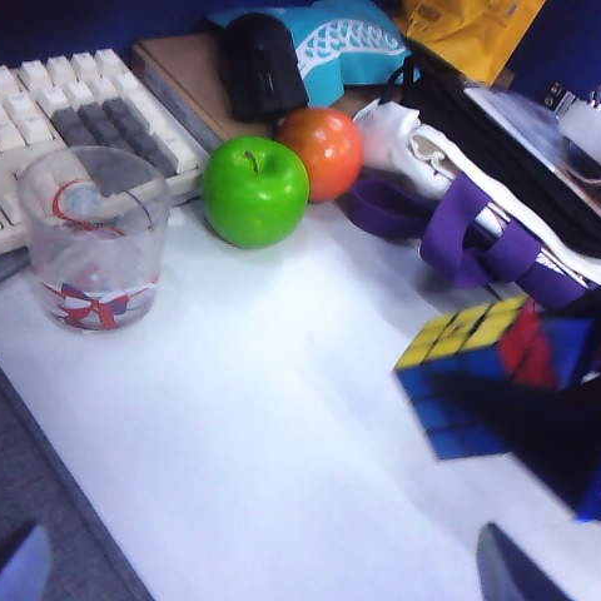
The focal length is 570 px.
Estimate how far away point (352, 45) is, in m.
0.543
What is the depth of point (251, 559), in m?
0.301
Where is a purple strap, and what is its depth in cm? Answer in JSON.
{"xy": [381, 207], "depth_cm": 47.4}
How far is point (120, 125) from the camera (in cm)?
41.5
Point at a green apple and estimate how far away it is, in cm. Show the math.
Position in the image: (256, 178)
Edges: (256, 137), (256, 247)
Apparent size = 247 - 137 = 110 px
True size: about 7.9 cm
Distance from the camera = focal length * true size / apparent size = 570 * 7.9 / 110 = 40.9 cm
